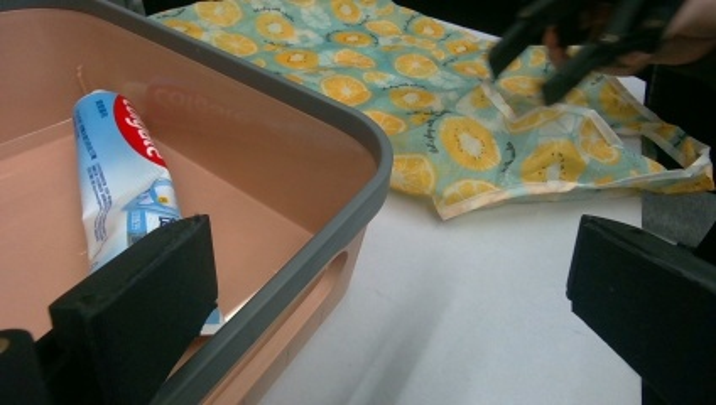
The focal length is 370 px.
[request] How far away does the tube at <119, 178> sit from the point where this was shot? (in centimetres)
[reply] Approximately 19.9 centimetres.
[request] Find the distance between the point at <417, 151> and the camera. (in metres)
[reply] Close to 0.281 metres.
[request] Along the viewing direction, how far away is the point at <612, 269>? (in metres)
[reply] About 0.075 metres from the camera.
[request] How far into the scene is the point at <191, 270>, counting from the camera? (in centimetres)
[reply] I'd say 7.5 centimetres.
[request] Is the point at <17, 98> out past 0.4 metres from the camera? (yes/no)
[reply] No
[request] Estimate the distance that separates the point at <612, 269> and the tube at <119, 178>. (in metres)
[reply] Straight line: 0.222 metres.
